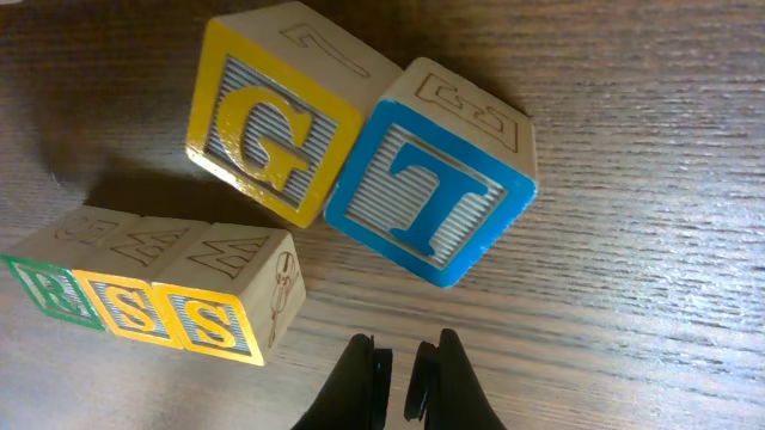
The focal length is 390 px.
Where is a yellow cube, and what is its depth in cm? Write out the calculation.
Location: (293, 79)
Endpoints: (201, 57), (352, 145)
Size in pixels = √((352 - 201)² + (145 - 57)²) = 175 px
True size ≈ 3.0 cm
Depth = focal length · true size / size in pixels = 390 · 3.0 / 175 = 6.7 cm
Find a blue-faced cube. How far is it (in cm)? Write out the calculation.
Location: (436, 185)
Endpoints: (363, 131), (514, 219)
Size in pixels = √((514 - 363)² + (219 - 131)²) = 175 px
True size ≈ 3.0 cm
Depth = focal length · true size / size in pixels = 390 · 3.0 / 175 = 6.7 cm
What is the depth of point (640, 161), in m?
0.084
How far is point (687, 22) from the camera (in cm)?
6.9
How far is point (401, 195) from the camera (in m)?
0.070
